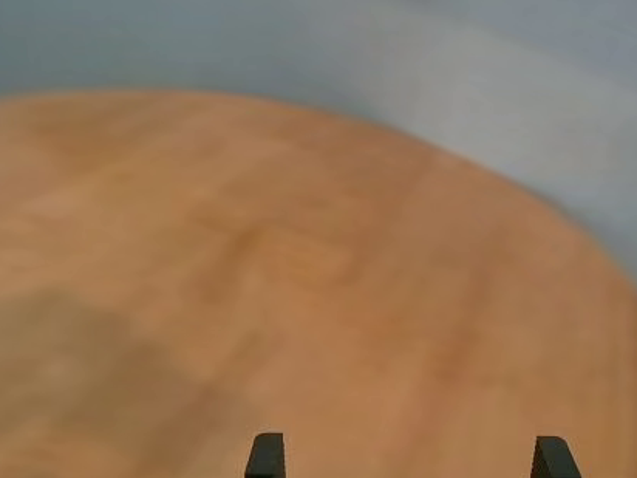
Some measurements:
Between pixel column 263, row 320 and pixel column 235, row 130, how far is it in meters? Round it. 0.28 meters
Roughly how much farther back than pixel column 429, row 368 is pixel column 235, row 130 in meters? Round it. 0.25 meters
From the camera, how far is pixel column 582, row 279 in meters? Round it. 0.44 meters
